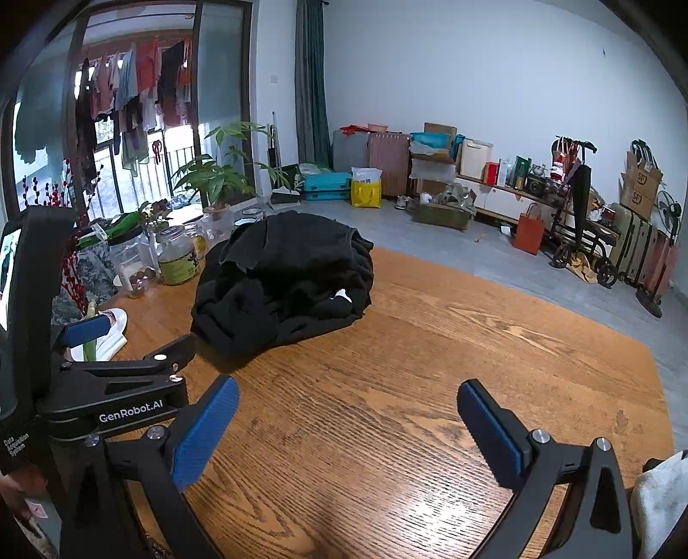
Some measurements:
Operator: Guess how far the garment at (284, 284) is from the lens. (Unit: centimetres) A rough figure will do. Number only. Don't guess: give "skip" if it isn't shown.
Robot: 36
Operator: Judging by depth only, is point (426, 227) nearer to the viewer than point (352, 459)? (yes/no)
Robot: No.
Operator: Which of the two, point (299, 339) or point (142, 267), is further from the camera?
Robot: point (142, 267)
